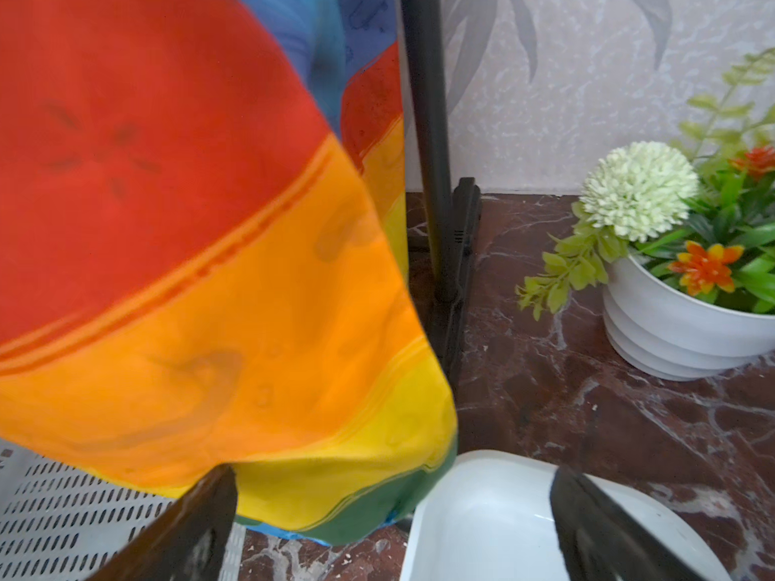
In the direction the gripper is pointing, how far off is the white tray @ (x=483, y=539)?
A) 3.5 cm
B) 12.4 cm
C) 8.1 cm
D) 5.3 cm
C
How far from the camera would you say the white basket @ (x=23, y=522) is?
A) 32.1 cm
B) 20.4 cm
A
sideways move needed to align with the white tray @ (x=483, y=539)?
A) right 6.6 cm
B) left 6.6 cm
A
Gripper-frame vertical error to the white basket @ (x=23, y=522)?
A) down 24.3 cm
B) up 24.3 cm
A
Work out how far left or right the white basket @ (x=23, y=522) is from the claw.
A) left 35.2 cm
B) right 35.2 cm
A
Compute the up-down displacement of the white tray @ (x=483, y=539) from the gripper's pointing axis in the gripper's frame.
A) up 17.5 cm
B) down 17.5 cm
B
